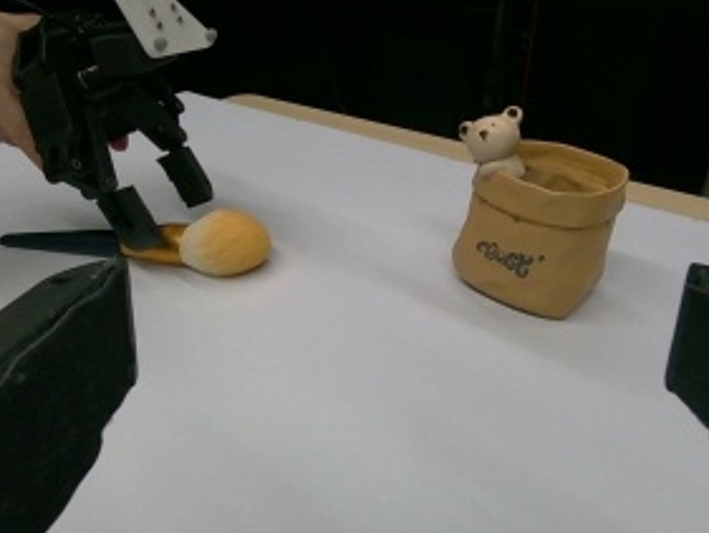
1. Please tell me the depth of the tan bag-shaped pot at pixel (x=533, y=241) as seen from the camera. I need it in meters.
0.281 meters
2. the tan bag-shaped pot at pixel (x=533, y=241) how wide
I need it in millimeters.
72 millimeters
